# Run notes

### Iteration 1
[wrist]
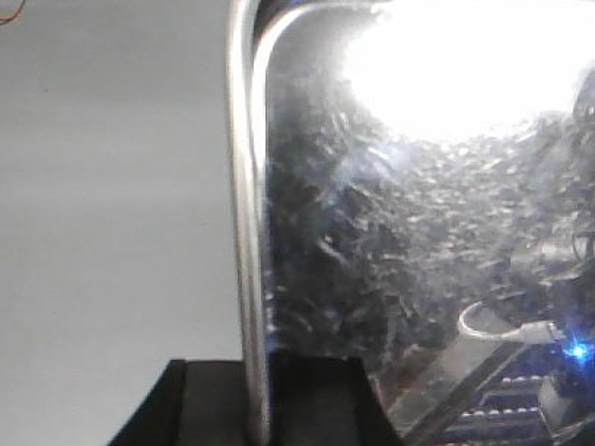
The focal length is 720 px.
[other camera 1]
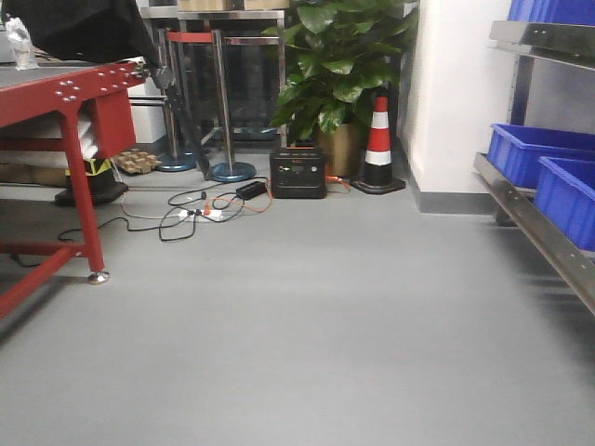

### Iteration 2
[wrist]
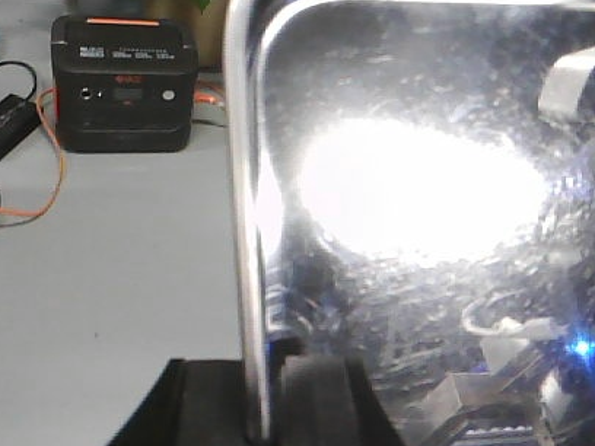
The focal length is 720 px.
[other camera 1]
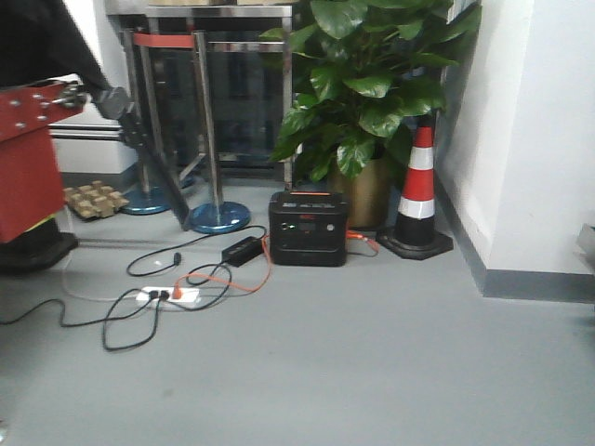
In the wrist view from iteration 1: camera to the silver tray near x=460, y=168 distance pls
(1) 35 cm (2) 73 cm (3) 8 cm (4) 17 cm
(4)
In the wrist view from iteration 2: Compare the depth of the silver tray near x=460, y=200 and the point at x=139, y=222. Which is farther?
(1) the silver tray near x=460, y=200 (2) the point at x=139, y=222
(2)
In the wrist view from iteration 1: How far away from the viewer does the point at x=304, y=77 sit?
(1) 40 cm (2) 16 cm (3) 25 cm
(2)
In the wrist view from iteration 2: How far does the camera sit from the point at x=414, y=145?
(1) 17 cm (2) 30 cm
(1)
